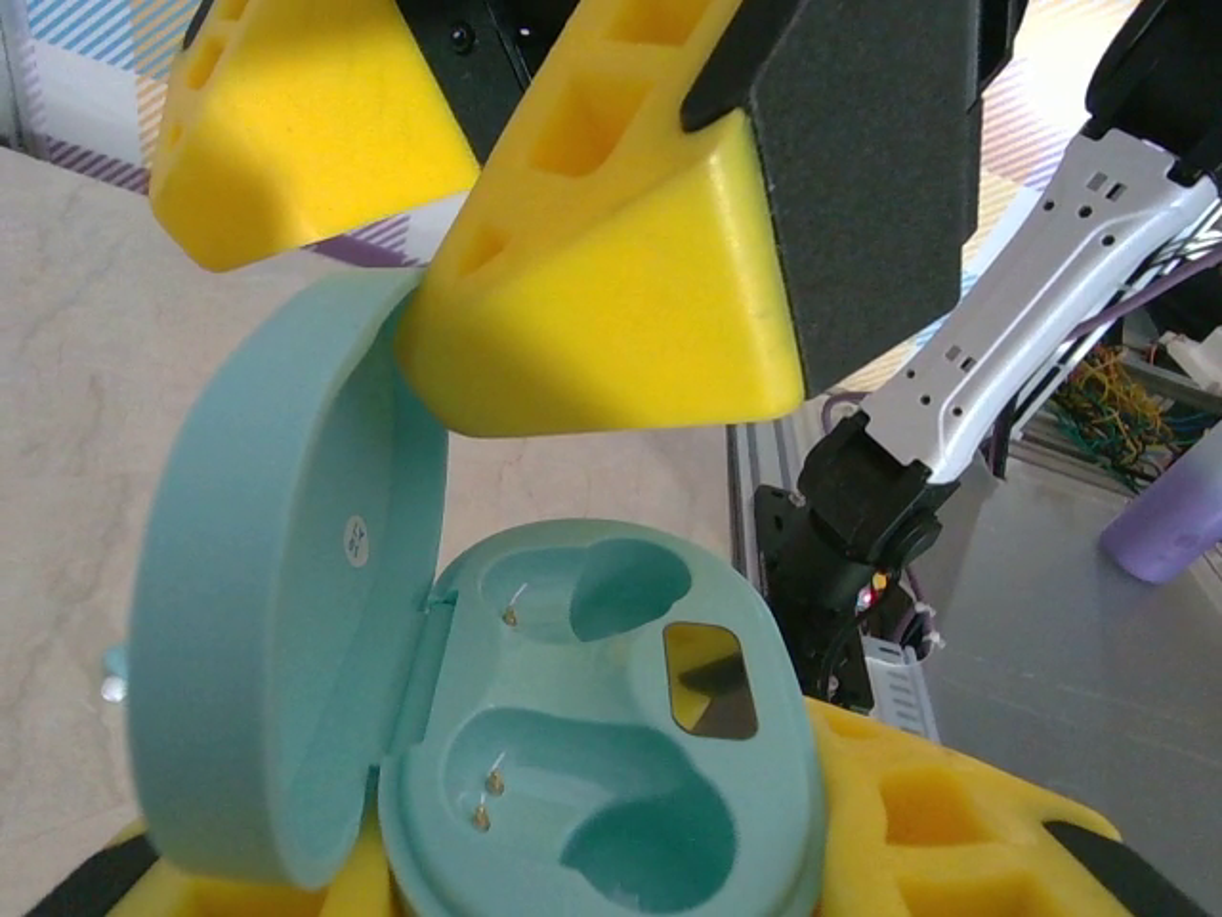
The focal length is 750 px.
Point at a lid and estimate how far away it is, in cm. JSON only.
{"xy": [260, 606], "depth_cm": 4.7}
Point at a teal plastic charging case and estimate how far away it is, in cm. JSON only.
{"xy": [358, 650], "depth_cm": 7.3}
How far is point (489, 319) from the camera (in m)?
0.067
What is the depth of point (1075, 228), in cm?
37.2
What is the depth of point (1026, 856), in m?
0.058
